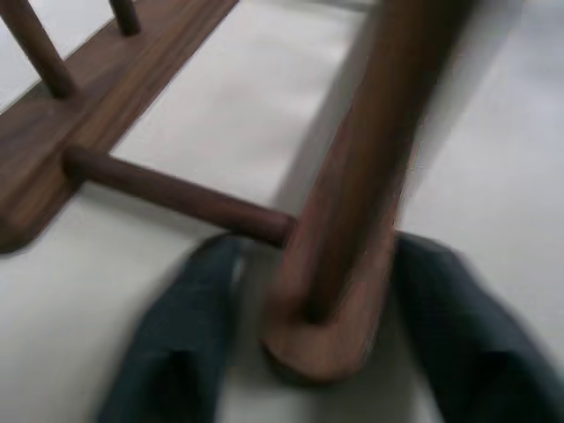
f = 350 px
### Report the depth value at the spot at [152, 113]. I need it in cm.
13.3cm

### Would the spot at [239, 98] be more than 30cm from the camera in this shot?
No

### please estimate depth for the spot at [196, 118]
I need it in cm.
13.2cm

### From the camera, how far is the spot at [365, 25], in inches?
6.6in

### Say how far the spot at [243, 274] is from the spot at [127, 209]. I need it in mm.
42mm

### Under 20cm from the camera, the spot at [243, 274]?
Yes

